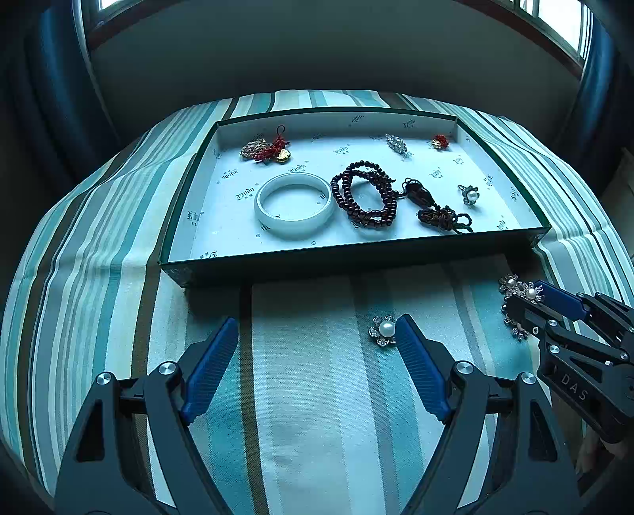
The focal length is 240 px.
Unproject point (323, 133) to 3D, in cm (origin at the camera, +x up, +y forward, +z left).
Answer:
(15.3, 27.8, -0.8)

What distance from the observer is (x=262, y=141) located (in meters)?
0.258

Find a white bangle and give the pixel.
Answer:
(295, 209)

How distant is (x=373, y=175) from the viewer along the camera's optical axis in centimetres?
20.3

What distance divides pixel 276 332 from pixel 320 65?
73.1 centimetres

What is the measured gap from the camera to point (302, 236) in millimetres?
187

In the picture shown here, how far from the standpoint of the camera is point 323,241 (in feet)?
0.603

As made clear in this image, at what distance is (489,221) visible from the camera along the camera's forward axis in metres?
0.196

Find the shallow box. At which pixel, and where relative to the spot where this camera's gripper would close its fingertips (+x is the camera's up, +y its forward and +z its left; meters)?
(356, 258), offset (0.034, 0.020, -0.025)

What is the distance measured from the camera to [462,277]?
6.49 inches

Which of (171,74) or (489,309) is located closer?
(489,309)

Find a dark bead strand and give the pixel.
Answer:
(366, 194)

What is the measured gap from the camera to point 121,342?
13.6 cm

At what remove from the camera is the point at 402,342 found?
10.3cm

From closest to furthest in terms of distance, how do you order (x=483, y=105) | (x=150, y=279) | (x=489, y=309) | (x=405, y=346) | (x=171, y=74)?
(x=405, y=346) → (x=489, y=309) → (x=150, y=279) → (x=171, y=74) → (x=483, y=105)

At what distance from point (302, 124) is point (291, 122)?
1.4 centimetres

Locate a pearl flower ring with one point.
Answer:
(470, 194)

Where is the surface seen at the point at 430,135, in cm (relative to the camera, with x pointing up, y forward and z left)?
(16.8, 28.2, -15.7)

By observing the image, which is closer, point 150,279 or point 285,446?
point 285,446

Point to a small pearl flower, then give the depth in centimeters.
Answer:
(383, 329), 14.0 centimeters

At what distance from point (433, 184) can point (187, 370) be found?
9.97 inches

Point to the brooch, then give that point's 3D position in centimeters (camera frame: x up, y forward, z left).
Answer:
(511,283), at (-2.3, 15.3, -16.0)

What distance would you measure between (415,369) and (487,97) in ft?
3.325
